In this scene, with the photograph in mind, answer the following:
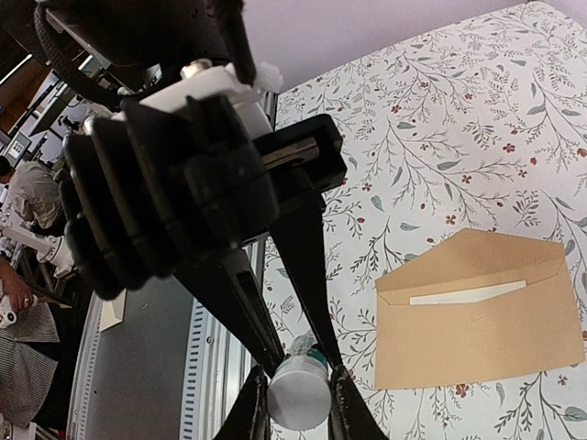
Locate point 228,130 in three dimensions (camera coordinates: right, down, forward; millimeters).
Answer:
(-10, -14, 48)

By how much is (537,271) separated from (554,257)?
0.085ft

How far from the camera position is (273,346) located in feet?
0.410

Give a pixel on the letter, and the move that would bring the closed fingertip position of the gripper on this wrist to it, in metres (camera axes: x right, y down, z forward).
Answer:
(468, 293), offset (0.179, 0.026, 0.192)

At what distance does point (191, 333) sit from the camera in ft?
1.498

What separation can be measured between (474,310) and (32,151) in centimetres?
381.4

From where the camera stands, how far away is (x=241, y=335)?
0.117 m

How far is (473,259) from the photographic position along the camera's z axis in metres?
0.287

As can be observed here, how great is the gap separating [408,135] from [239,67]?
437 millimetres

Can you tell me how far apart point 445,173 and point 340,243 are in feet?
0.552

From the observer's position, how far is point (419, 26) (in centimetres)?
60.9

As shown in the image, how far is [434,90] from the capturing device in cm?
46.6

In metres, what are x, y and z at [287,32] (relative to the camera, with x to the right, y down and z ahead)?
(-0.017, -0.433, 0.643)

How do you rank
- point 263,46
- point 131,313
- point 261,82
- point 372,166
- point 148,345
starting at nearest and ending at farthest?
point 261,82 → point 372,166 → point 148,345 → point 131,313 → point 263,46

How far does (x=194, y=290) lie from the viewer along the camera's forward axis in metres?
0.113

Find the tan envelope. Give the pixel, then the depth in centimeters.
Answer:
(477, 321), 26.5 centimeters

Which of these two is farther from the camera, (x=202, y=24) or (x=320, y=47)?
(x=320, y=47)

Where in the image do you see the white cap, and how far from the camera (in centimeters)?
[299, 396], 8.0 centimeters

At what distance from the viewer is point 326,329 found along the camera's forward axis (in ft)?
0.394

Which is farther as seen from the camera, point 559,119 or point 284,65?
point 284,65
